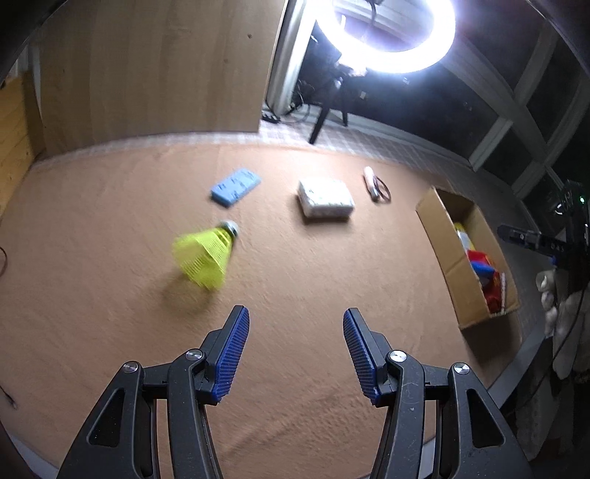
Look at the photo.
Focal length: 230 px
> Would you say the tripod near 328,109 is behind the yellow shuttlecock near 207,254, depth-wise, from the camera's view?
yes
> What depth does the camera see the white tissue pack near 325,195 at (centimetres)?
31.0 cm or so.
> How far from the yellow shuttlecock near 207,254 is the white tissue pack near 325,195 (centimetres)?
Straight line: 18.7 cm.
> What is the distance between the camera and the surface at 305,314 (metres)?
Approximately 0.242 m.
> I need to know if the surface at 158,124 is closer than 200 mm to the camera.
no
